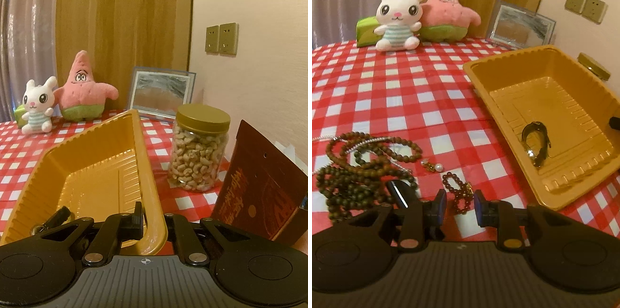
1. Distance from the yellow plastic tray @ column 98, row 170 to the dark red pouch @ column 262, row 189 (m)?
0.231 m
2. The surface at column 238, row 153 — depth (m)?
0.168 m
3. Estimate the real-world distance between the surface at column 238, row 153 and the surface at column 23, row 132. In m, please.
0.569 m
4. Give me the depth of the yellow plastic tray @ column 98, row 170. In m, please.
0.271 m
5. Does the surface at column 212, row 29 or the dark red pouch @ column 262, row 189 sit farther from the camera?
The surface at column 212, row 29
